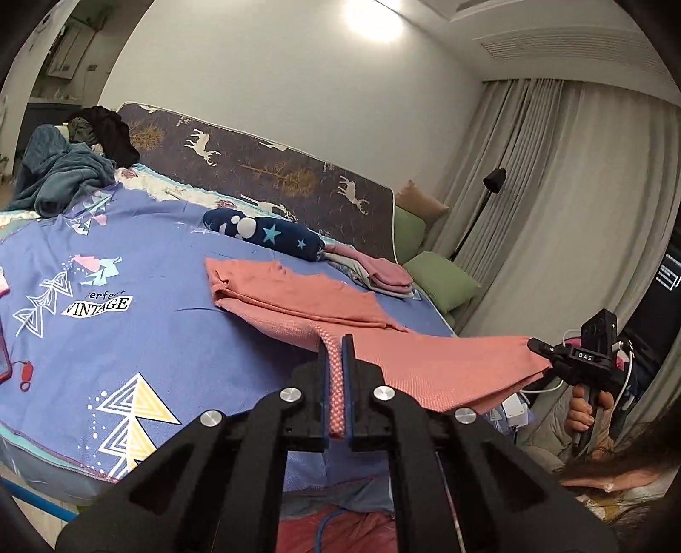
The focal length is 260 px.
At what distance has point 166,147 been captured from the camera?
1.068 metres

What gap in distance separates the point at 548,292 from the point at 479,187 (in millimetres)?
939

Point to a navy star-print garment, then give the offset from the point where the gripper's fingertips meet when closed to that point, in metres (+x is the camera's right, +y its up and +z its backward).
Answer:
(264, 234), offset (-0.209, 0.153, -0.591)

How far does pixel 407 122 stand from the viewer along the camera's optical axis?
167.6 cm

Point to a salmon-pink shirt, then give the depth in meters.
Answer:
[307,298], 0.475 meters

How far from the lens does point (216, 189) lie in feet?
3.864

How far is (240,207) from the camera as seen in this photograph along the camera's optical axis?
1057mm

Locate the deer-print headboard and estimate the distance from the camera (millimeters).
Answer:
(264, 166), 1351 millimeters

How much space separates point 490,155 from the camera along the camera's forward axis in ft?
5.093

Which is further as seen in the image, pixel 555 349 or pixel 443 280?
pixel 443 280

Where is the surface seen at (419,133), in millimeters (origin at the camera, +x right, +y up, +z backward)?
(624, 1100, -1735)

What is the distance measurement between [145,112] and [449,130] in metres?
2.217

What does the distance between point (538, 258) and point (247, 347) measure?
1.509 meters

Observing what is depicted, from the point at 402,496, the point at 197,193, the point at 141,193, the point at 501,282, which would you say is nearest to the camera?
the point at 402,496

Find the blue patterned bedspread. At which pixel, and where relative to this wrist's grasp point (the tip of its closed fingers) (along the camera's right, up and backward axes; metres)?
(128, 332), offset (-0.273, -0.039, -0.123)

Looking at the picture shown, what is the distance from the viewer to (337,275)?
2.434ft

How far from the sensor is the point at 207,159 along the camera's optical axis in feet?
3.898

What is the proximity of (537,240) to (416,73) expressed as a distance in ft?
4.896

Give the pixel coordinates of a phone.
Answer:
(4, 362)

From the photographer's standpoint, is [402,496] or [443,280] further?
[443,280]

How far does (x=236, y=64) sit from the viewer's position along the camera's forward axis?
115.8 centimetres

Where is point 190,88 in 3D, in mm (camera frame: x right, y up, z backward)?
(-930, 1178, -1127)
